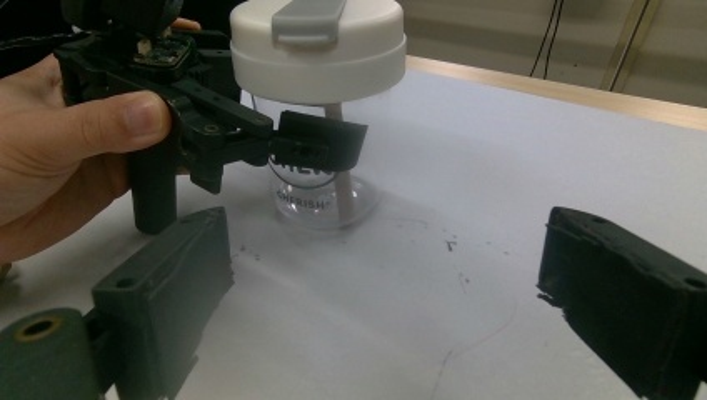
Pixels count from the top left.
true distance the spot at (287, 324) to the spot at (237, 264)	5.0 cm
depth reading for the spot at (180, 235)	7.5 cm
farther target (the spot at (287, 324), the spot at (526, 70))	the spot at (526, 70)
the spot at (479, 89) vs the spot at (49, 99) closest	the spot at (49, 99)
the spot at (551, 335) z distance from camera	15.7 cm
